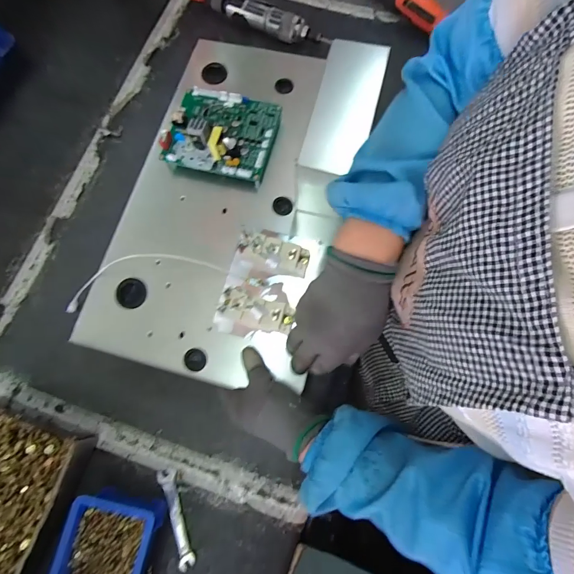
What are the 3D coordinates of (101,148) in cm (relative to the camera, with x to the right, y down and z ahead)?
(-32.6, -24.3, 60.6)

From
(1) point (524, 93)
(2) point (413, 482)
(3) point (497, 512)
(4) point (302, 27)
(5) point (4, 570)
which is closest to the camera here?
(1) point (524, 93)

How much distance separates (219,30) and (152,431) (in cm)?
70.7

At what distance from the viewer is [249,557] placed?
43.6cm

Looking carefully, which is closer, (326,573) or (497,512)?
(497,512)

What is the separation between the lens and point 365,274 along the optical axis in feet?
1.031

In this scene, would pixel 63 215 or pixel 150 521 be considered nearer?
pixel 150 521

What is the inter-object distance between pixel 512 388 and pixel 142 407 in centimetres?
45.8

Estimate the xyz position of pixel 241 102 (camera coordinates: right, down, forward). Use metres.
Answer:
(-0.068, -0.276, 0.517)

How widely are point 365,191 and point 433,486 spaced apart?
259 mm

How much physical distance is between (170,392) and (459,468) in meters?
0.359

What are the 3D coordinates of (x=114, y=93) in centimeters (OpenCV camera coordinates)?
(-32.0, -36.1, 64.3)

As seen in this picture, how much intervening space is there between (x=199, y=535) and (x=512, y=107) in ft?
1.780

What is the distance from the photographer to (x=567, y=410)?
0.500 feet

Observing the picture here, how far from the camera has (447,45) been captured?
0.943 feet

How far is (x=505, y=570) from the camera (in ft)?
0.754

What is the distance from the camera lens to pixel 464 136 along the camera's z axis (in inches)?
9.04

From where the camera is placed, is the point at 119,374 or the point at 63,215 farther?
the point at 63,215

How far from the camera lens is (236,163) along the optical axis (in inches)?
19.03

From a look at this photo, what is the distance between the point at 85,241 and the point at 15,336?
17.8cm

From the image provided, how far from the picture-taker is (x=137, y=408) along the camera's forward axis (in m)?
0.485

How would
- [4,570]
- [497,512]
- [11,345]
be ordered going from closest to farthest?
[497,512] < [4,570] < [11,345]

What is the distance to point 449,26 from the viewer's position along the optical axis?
290 mm
